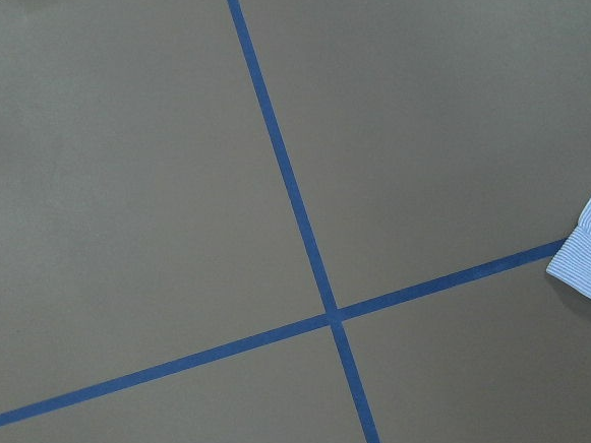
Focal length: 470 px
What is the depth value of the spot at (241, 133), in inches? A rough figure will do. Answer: 16 inches
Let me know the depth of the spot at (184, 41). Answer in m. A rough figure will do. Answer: 0.44 metres
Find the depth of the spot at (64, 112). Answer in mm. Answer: 437 millimetres
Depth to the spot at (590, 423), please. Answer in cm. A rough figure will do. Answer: 35 centimetres
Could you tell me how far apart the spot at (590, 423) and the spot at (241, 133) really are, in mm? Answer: 354 millimetres
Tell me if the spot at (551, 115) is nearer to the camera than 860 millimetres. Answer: yes
